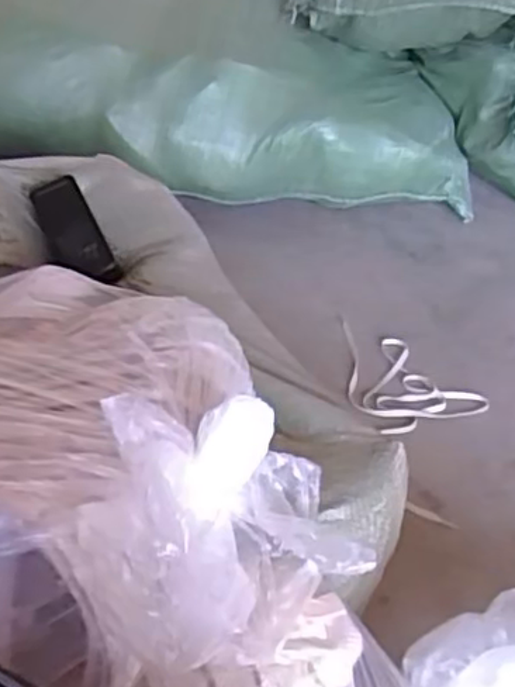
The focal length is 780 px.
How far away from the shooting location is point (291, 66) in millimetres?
1331

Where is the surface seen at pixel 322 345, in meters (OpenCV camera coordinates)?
(0.093, 0.002, 1.099)

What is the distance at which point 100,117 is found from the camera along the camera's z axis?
1247mm

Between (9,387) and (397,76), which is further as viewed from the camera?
(397,76)

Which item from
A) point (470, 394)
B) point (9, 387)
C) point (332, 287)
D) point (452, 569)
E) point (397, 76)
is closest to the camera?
point (9, 387)

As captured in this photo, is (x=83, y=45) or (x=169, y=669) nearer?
(x=169, y=669)

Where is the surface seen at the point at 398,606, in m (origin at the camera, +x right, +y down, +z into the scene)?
(0.142, 0.259, 0.798)

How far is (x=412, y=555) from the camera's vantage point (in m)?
0.835

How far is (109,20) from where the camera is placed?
4.794ft

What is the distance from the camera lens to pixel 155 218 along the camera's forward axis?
0.899 metres

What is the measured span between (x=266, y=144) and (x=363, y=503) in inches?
30.70

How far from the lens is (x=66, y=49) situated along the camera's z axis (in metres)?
1.253

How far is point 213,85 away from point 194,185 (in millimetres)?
167

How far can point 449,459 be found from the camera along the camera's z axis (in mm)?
932

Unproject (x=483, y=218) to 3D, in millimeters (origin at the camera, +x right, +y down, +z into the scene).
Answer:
(415, -228, 1399)

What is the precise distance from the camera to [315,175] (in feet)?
4.228

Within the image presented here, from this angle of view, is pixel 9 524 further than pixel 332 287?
No

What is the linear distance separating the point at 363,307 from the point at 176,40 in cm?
66.9

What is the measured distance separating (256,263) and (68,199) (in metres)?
0.432

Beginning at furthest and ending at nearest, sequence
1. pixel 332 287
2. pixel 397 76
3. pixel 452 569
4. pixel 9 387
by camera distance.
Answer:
1. pixel 397 76
2. pixel 332 287
3. pixel 452 569
4. pixel 9 387

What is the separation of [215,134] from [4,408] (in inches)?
34.33

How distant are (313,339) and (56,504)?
0.722 m

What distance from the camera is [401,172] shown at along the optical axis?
4.277 ft
